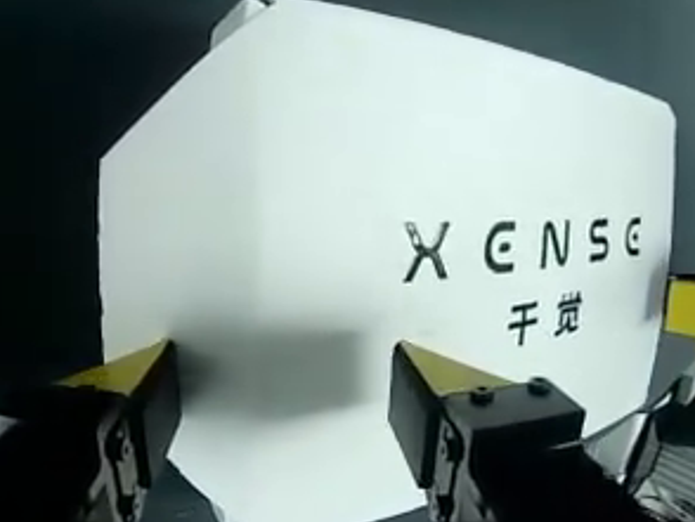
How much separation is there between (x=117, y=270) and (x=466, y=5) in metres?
0.16

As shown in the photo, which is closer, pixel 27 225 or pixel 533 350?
pixel 27 225

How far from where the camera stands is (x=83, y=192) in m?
0.12

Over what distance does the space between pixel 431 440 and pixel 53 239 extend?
110 mm

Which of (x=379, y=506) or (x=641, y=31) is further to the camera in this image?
(x=641, y=31)

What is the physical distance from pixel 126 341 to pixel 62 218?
3.9 centimetres

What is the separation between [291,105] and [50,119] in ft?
0.23

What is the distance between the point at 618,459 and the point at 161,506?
5.527ft

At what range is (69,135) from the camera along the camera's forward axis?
11.8 centimetres

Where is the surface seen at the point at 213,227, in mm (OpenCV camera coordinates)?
(-30, -7, 111)

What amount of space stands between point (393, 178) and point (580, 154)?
3.30 inches

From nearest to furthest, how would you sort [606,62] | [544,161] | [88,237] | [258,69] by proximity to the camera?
[258,69], [88,237], [544,161], [606,62]

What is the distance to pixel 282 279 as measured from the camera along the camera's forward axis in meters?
0.11

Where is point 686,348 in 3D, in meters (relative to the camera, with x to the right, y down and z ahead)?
(0.290, 0.087, 0.351)

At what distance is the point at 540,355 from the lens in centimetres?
16.8

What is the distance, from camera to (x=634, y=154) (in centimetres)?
18.6

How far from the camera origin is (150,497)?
153 mm

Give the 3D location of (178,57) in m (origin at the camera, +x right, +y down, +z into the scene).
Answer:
(-0.048, -0.057, 0.128)

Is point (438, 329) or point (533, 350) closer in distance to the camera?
point (438, 329)

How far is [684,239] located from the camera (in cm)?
30.4

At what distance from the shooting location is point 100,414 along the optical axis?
77 millimetres

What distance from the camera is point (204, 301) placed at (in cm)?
11.5

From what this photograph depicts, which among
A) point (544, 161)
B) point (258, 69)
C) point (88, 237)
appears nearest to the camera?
point (258, 69)
